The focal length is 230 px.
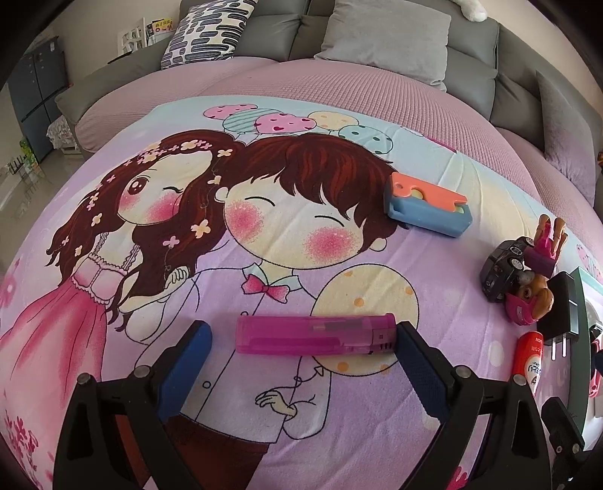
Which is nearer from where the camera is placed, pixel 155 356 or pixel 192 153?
pixel 155 356

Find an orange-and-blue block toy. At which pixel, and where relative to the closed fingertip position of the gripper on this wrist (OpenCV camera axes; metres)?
[428,209], offset (0.086, -0.068, 0.005)

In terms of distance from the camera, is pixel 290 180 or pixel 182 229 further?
pixel 290 180

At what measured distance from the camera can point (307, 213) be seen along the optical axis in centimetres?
14.5

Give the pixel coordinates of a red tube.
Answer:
[530,358]

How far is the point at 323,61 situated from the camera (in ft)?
1.533

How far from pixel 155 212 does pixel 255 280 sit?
9.4cm

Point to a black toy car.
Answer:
(503,270)

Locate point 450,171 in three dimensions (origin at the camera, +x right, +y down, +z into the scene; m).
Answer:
(0.155, -0.091, 0.190)

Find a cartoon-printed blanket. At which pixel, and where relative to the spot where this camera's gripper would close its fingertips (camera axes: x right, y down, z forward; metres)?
[113,241], offset (-0.137, -0.048, -0.001)

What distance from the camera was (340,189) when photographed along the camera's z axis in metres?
0.159

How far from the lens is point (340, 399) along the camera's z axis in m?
0.093

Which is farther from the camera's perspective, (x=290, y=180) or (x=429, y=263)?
(x=290, y=180)

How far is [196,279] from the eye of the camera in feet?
0.401

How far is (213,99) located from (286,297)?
1.052 ft

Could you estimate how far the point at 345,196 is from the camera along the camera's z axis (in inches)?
6.14

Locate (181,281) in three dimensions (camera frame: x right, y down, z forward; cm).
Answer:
(-6.9, 1.3, 12.1)

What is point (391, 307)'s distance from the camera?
11.9 centimetres

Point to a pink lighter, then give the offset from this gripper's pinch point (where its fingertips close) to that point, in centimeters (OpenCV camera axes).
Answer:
[315,336], offset (0.7, 0.1, -2.6)

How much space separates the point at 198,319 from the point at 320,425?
78 mm

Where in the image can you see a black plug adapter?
[562,305]

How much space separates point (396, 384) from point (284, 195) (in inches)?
5.21

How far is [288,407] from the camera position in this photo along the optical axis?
91mm
